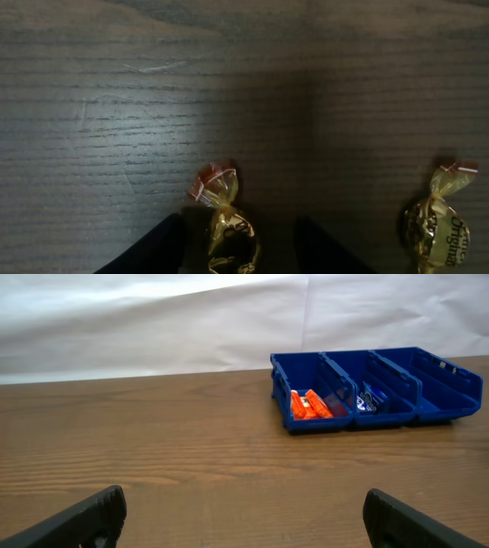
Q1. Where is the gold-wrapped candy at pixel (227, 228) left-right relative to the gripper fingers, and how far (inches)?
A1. 0.2 inches left

